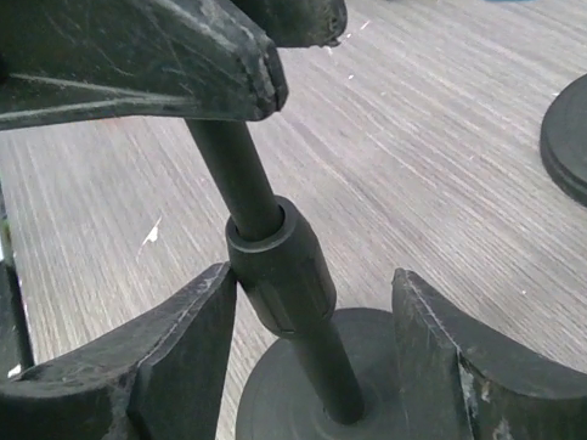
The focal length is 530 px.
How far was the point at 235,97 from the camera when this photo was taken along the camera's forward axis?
0.08 metres

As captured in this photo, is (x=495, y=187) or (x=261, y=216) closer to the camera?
(x=261, y=216)

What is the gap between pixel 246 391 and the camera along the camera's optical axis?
0.848 feet

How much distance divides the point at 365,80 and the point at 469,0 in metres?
0.11

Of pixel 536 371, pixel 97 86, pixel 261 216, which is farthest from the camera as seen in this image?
pixel 261 216

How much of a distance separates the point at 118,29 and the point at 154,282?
27.7 centimetres

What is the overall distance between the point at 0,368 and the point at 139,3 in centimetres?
33.4

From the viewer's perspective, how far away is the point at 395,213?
31.1 cm

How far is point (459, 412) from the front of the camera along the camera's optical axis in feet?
0.24

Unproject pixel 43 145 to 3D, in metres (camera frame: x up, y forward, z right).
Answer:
(0.067, 0.484, -0.225)

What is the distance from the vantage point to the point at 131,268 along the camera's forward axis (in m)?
0.35

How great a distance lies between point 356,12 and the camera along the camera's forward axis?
45.2 cm

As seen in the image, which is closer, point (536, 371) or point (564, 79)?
point (536, 371)

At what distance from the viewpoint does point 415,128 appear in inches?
13.67

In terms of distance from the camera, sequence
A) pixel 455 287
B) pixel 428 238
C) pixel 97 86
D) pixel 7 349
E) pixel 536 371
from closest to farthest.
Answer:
pixel 536 371, pixel 97 86, pixel 455 287, pixel 428 238, pixel 7 349

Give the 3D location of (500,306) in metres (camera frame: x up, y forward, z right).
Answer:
(-0.043, 0.255, 0.103)

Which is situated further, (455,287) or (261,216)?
(455,287)

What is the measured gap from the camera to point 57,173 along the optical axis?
45.0cm

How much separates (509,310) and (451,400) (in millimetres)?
194

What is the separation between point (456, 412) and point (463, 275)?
0.21 m

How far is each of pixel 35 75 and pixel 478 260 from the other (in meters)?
0.23

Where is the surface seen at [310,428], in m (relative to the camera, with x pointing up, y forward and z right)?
(-0.094, 0.236, 0.008)

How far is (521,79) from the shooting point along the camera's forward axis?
1.124ft
